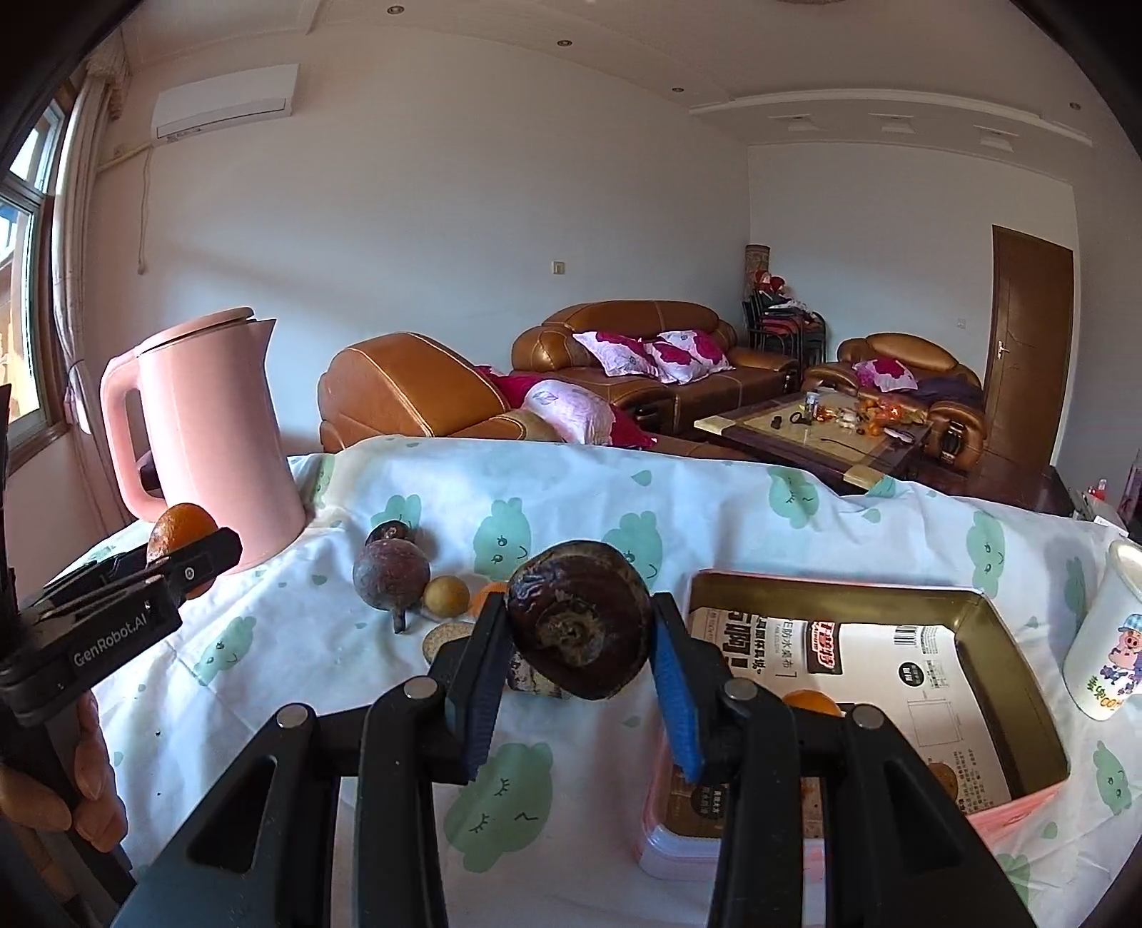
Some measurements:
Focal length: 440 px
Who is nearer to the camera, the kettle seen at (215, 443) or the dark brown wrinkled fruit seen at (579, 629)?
The dark brown wrinkled fruit, by the look of it.
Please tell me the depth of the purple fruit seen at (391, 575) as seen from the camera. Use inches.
Looks like 9.7 in.
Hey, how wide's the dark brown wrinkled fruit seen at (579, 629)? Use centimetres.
Around 3.4 cm across.
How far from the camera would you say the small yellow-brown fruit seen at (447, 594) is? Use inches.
Roughly 10.1 in.
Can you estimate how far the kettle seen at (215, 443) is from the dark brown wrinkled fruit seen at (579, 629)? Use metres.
It's about 0.342 m.
